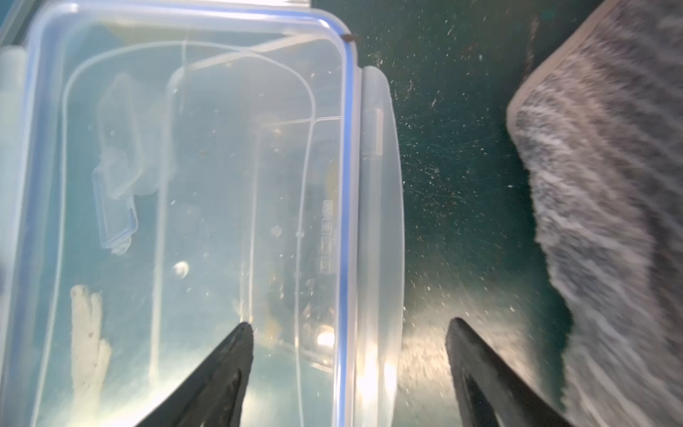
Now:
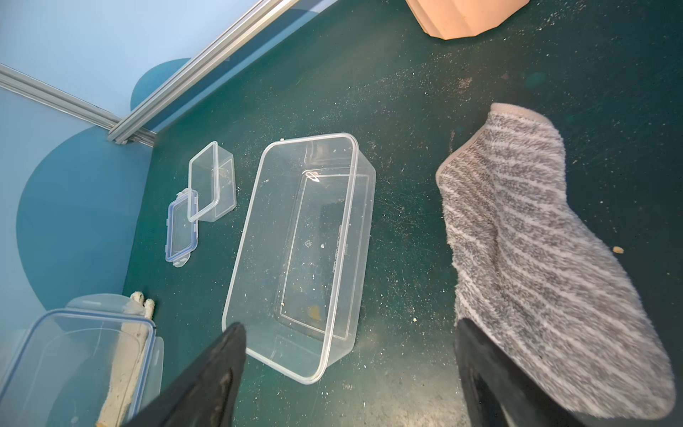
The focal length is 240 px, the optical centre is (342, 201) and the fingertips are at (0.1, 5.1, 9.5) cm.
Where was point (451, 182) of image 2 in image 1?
[553, 122]
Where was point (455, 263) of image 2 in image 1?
[564, 286]
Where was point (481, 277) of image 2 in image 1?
[647, 332]
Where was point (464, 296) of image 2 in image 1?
[604, 371]
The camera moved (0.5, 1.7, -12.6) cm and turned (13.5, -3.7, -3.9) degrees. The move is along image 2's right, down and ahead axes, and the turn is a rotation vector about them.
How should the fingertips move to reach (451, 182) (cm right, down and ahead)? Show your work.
In image 1: (553, 122)
Lens distortion: small
Without the rotation = (553, 122) rotated by (-13.5, 3.7, 3.9) degrees = (575, 193)
Disparity in x = 575 − 451 = 124 px
Pixels from centre = 575 − 342 = 233 px
Depth = (focal length × move right − pixels from centre × move ahead) ÷ disparity = (240 × 0.5 − 233 × (-12.6)) ÷ 124 = (120 − (-2935.8)) ÷ 124 = 3055.8 ÷ 124 = 24.6 cm
Right of the camera = (x − centre x) × depth ÷ focal length = (451 − 342) × 24.6 ÷ 240 = 11.2 cm
Down from the camera = (y − centre y) × depth ÷ focal length = (182 − 201) × 24.6 ÷ 240 = -1.9 cm
From the fingertips = (right, down, depth) − fingertips = (11.2, -1.9, 24.6) − (0.1, 5.1, 9.5) = (11.1, -7.0, 15.1) cm
Between the fingers? no
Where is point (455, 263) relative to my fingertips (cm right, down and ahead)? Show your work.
In image 1: (564, 286)
Lens distortion: small
Without the rotation = (564, 286) rotated by (-13.5, 3.7, 3.9) degrees = (619, 386)
Disparity in x = 619 − 455 = 164 px
Pixels from centre = 619 − 342 = 277 px
Depth = (focal length × move right − pixels from centre × move ahead) ÷ disparity = (240 × 0.5 − 277 × (-12.6)) ÷ 164 = (120 − (-3490.2)) ÷ 164 = 3610.2 ÷ 164 = 22.0 cm
Right of the camera ≈ 10.4 cm
Down from the camera ≈ 5.3 cm
From the fingertips = (right, down, depth) − fingertips = (10.4, 5.3, 22.0) − (0.1, 5.1, 9.5) = (10.3, 0.2, 12.5) cm
Between the fingers? no
